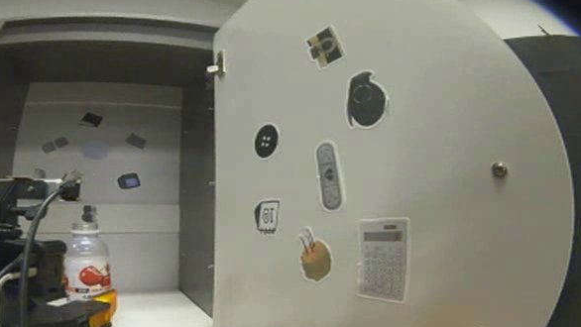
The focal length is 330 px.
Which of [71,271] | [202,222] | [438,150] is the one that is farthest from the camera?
[202,222]

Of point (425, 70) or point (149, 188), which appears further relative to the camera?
point (149, 188)

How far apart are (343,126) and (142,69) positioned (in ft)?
1.836

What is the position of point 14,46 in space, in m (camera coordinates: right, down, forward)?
(-0.446, -0.281, 0.371)

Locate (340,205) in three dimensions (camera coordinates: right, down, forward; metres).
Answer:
(0.038, 0.034, 0.236)

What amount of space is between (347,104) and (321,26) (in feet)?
0.333

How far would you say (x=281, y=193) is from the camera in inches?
12.09

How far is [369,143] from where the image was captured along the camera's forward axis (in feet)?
0.728

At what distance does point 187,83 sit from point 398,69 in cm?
64.2

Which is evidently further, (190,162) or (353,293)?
(190,162)

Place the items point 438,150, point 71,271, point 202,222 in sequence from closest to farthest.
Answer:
point 438,150 → point 71,271 → point 202,222

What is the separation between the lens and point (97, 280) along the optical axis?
1.056 feet

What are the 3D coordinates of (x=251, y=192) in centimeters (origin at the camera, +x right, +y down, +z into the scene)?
(-4.4, 3.8, 35.7)

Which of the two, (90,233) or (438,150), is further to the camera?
(90,233)

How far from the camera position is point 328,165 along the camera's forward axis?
0.254 metres

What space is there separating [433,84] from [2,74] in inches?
24.58

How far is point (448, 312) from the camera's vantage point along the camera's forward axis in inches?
5.62

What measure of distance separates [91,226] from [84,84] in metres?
0.483

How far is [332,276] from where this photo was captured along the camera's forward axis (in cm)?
22.6

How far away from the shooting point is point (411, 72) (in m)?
0.195

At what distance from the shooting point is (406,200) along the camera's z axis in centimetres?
18.8

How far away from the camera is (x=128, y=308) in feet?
1.489
